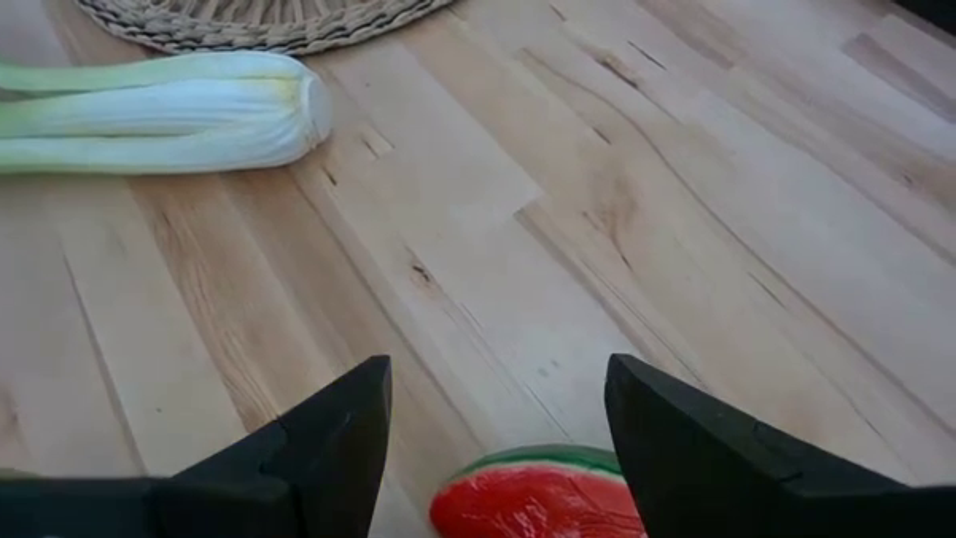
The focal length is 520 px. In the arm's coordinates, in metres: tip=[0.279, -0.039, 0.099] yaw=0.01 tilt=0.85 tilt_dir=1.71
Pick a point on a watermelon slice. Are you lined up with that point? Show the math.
Watermelon slice: pixel (551, 513)
Going straight down, the gripper lands at: (520, 446)
Error right in the image ≈ 0.009 m
Error up in the image ≈ -0.021 m
Image right, in the arm's axes = (cos(yaw), sin(yaw)) = (cos(0.01), sin(0.01)) = (1.000, 0.010)
Image up, in the arm's axes = (-sin(yaw), cos(yaw)) = (-0.010, 1.000)
Move = error right × image right + error up × image up = 0.009 × (1.000, 0.010) + (-0.021) × (-0.010, 1.000) = (0.009, -0.021) m
Target = tip + move = (0.279, -0.039) + (0.009, -0.021) = (0.288, -0.060) m
Length of the move = √(0.009² + (-0.021)²) = 0.023 m
Lined up (within 0.02 m)? 0.023 ≥ 0.02, so no
